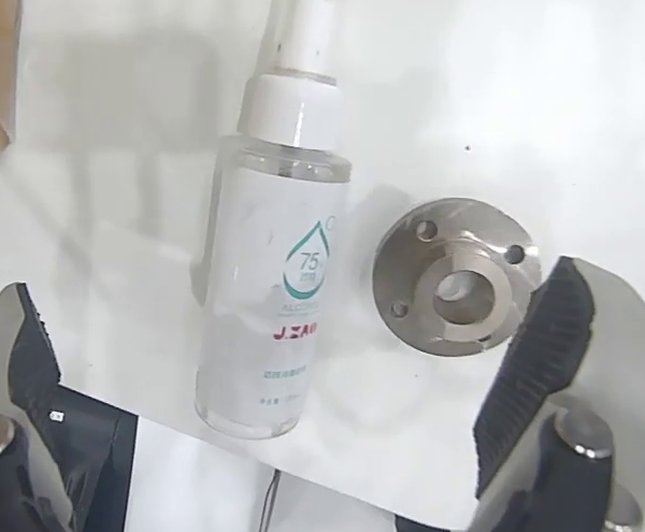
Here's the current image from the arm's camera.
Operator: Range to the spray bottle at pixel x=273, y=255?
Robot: About 6.0 inches from the camera.
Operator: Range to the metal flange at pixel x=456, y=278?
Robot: About 6.8 inches from the camera.
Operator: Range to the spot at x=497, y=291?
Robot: About 6.4 inches from the camera.
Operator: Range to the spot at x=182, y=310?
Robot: About 7.9 inches from the camera.
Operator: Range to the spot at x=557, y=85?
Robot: About 6.5 inches from the camera.
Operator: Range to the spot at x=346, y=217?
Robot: About 7.2 inches from the camera.
